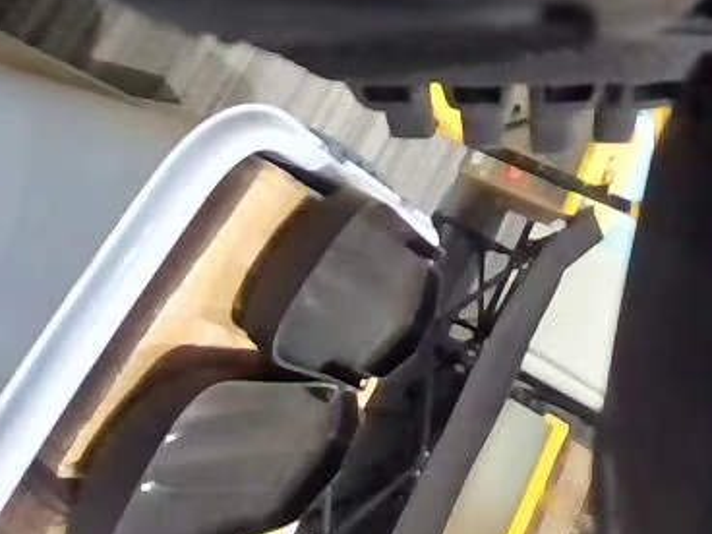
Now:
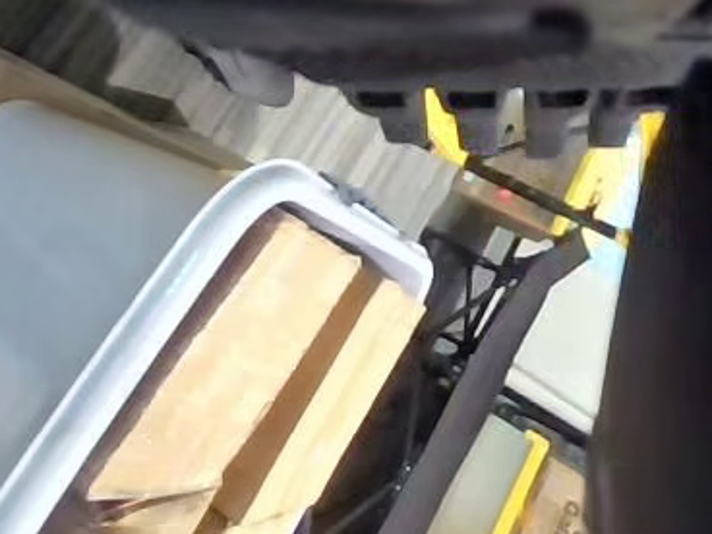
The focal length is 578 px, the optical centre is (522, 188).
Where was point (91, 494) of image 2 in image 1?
[62, 470]
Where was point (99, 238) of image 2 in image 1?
[62, 195]
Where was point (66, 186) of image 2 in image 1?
[28, 142]
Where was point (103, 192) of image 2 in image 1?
[66, 145]
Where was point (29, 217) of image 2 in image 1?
out of view
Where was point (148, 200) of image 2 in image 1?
[113, 150]
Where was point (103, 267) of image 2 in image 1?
[66, 226]
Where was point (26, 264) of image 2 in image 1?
out of view
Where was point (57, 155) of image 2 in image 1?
[18, 111]
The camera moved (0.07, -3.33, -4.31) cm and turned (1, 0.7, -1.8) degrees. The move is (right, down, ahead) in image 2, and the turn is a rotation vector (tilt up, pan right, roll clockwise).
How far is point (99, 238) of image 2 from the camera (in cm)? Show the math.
In image 1: (62, 195)
Lens distortion: small
Corrected for the turn = (62, 195) rotated by (-1, -0.7, 1.8) degrees = (50, 190)
Disparity in x = 50 - 99 = -49 px
Pixels from centre = 50 - 522 = -472 px
Depth = (focal length * move right - pixels from centre * move ahead) / disparity = (578 * 0.07 - (-472) * (-4.31)) / (-49) = (40.46 - 2034.32) / (-49) = -1993.86 / (-49) = 40.7 cm
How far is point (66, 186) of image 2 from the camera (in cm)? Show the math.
In image 1: (28, 142)
Lens distortion: small
Corrected for the turn = (28, 142) rotated by (-1, -0.7, 1.8) degrees = (18, 136)
Disparity in y = 136 - 186 = -50 px
Pixels from centre = 136 - 188 = -52 px
Depth = (focal length * move down - pixels from centre * move ahead) / disparity = (578 * (-3.33) - (-52) * (-4.31)) / (-50) = (-1924.74 - 224.12) / (-50) = -2148.86 / (-50) = 43.0 cm
